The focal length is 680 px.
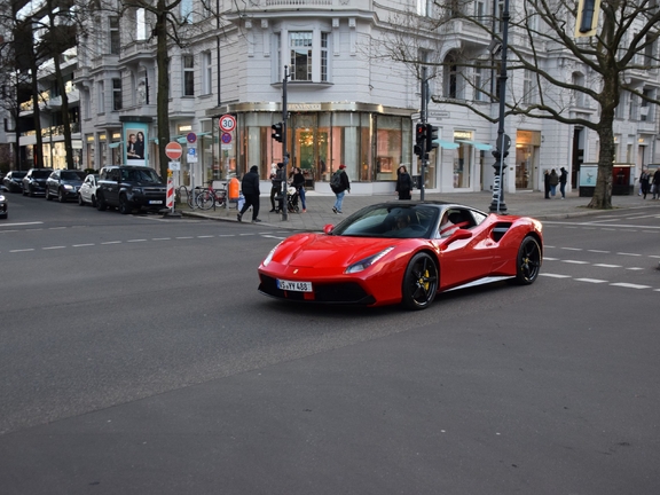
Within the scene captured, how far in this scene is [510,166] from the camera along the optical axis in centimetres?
4127

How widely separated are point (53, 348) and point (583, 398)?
4.58 m

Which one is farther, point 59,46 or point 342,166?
point 59,46

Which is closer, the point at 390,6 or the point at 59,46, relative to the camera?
the point at 390,6

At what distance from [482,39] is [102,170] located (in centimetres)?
2137

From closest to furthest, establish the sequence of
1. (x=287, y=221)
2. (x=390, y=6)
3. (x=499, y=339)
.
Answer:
1. (x=499, y=339)
2. (x=287, y=221)
3. (x=390, y=6)

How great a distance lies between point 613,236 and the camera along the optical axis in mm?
17498

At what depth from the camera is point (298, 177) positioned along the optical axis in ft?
83.8

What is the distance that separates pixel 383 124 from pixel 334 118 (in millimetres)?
2998

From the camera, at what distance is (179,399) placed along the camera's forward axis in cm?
490

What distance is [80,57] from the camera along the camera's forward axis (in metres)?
54.2

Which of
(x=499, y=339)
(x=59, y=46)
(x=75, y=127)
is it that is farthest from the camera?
(x=75, y=127)

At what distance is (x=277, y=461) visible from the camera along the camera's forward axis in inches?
152

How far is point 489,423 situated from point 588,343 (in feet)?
8.53

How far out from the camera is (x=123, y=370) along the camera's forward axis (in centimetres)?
561

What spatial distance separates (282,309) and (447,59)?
1280 inches

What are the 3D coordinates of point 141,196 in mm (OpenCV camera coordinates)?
(-7099, -1921, 25814)

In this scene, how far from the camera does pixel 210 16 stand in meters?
36.3

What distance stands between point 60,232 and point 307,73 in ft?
58.7

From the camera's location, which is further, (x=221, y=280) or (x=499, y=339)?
(x=221, y=280)

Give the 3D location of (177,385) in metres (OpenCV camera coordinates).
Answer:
(-1.17, 1.05, 5.22)

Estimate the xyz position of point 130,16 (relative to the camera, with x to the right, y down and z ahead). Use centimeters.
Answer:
(-1269, -1465, 4349)

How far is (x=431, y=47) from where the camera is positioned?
3653 centimetres
